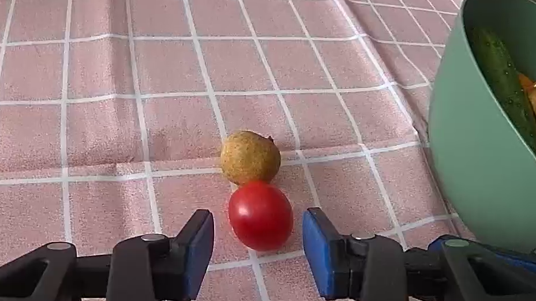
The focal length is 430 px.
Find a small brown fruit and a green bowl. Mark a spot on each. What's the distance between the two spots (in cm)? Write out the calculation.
Small brown fruit: at (248, 158), depth ~ 18.3 cm
Green bowl: at (476, 187), depth ~ 18.0 cm
Offset in the image plane ~ 10.6 cm
Depth offset = 18.3 - 18.0 = 0.3 cm
Straight-line distance = sqrt(offset in the image plane**2 + depth offset**2) = sqrt(10.6**2 + 0.3**2) = 10.6 cm
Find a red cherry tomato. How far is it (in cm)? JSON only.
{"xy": [260, 216], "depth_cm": 16.7}
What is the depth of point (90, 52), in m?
0.221
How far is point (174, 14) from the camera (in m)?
0.261
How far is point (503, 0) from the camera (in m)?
0.244
